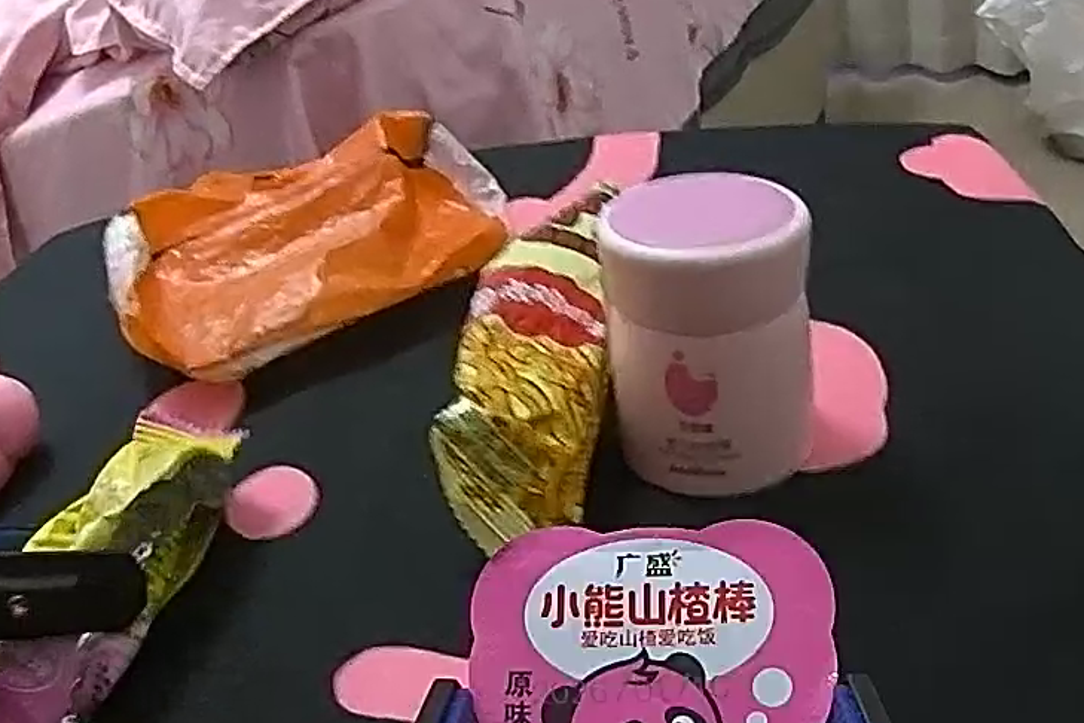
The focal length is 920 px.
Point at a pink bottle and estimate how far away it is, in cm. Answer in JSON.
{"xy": [708, 331], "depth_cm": 20.3}
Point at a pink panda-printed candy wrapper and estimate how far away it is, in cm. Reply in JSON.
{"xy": [650, 673], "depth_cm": 11.9}
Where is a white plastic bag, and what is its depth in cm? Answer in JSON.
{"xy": [1072, 8], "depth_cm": 137.1}
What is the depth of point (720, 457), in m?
0.22
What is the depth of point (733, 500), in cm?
22.6
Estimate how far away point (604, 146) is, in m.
0.42
